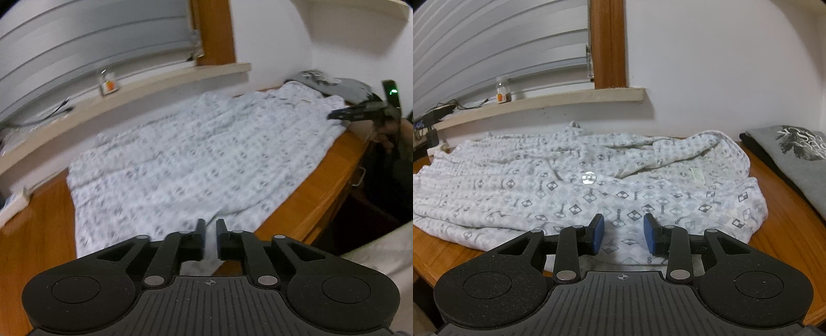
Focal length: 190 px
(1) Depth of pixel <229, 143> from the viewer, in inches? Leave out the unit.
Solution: 12.9
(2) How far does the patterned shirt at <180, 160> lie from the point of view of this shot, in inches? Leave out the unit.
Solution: 12.0
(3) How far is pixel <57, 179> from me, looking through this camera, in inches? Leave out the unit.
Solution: 13.1
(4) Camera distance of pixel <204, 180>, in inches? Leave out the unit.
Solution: 10.2
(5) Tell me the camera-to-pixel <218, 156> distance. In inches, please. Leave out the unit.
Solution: 11.8
